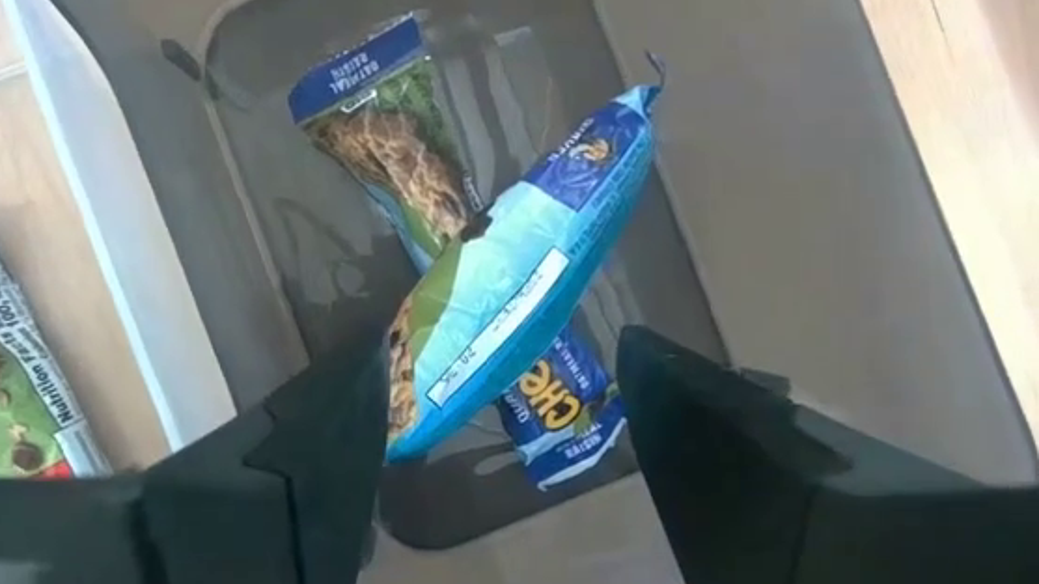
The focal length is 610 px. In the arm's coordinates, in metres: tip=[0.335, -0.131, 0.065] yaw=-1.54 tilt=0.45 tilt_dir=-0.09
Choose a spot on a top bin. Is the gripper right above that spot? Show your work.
Top bin: at (741, 172)
Spot straight below the gripper: (477, 358)
Gap right in the image ≈ 0.074 m
Gap up in the image ≈ 0.048 m
Image right, in the arm's axes = (cos(yaw), sin(yaw)) = (cos(-1.54), sin(-1.54)) = (0.031, -1.000)
Image up, in the arm's axes = (-sin(yaw), cos(yaw)) = (1.000, 0.031)
Move = gap right · image right + gap up · image up = 0.074 · (0.031, -1.000) + 0.048 · (1.000, 0.031) = (0.050, -0.073) m
Goal = tip + move = (0.335, -0.131) + (0.050, -0.073) = (0.385, -0.204) m
Length of the move = √(0.050² + (-0.073)²) = 0.088 m
Lined up (within 0.02 m)? 0.088 ≥ 0.02, so no
